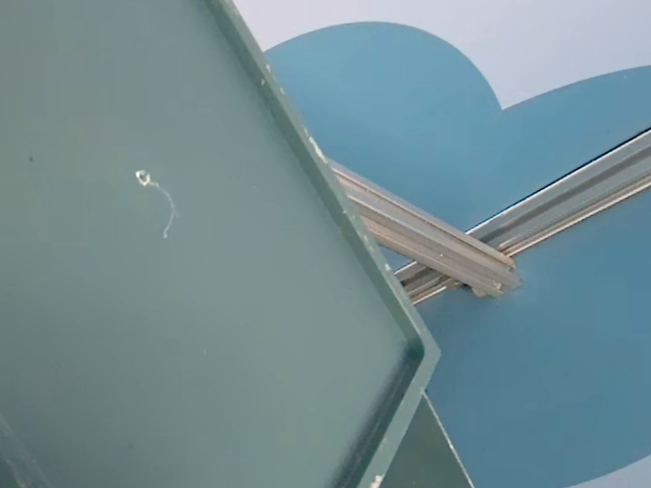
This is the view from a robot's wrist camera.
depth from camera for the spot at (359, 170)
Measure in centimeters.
The spot at (359, 170) sits about 68.9 cm away.
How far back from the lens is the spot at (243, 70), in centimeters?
24.1 cm or so.
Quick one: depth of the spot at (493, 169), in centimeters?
It's 74.5 cm away.
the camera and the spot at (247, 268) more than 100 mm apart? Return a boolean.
True
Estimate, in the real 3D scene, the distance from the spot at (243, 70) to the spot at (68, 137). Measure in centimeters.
Roughly 9.0 cm in a straight line.
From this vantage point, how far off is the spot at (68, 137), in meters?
0.162 m, roughly.
